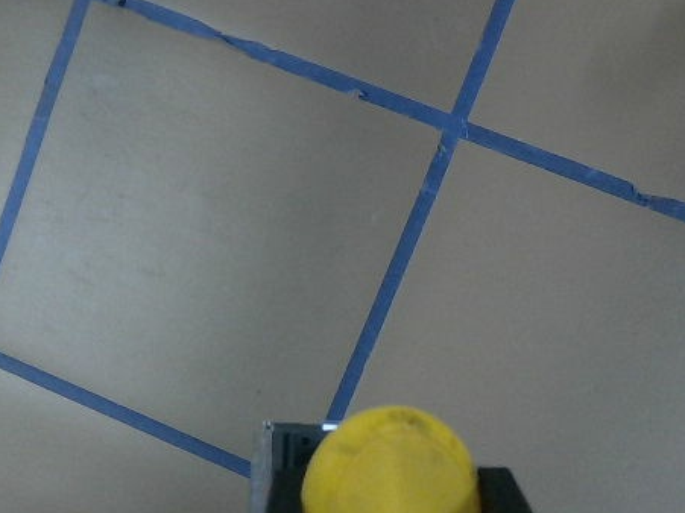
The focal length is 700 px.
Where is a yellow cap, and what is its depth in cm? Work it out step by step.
Pixel: (391, 506)
Endpoints: (304, 510), (479, 510)
Apparent size = 479 − 304 = 175 px
Actual size ≈ 3.5 cm
Distance = focal length × actual size / apparent size = 700 × 3.5 / 175 = 14.0 cm
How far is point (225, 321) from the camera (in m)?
0.435
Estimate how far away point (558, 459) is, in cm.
41.4
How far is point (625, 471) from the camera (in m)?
0.409
